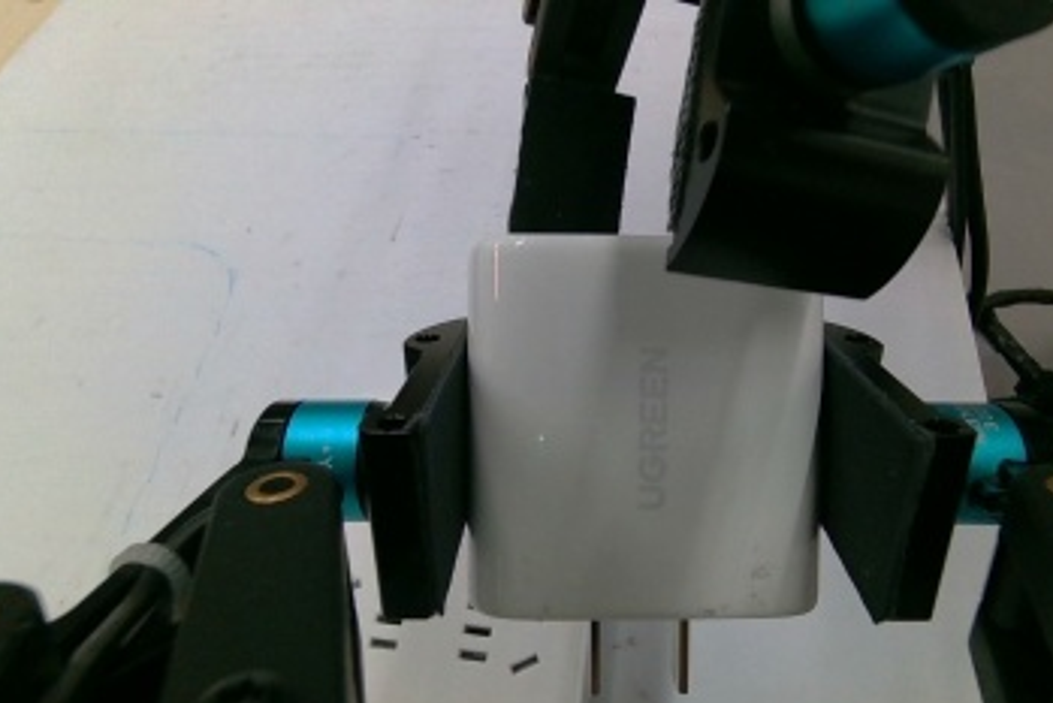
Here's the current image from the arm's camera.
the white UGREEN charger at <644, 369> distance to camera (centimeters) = 9
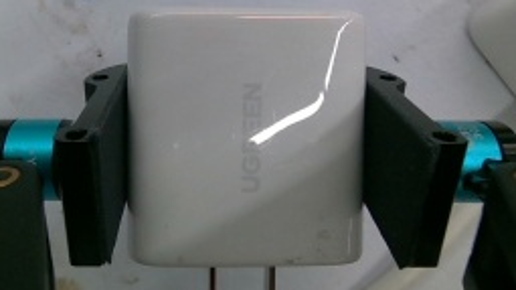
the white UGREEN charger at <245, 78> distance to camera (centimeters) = 9
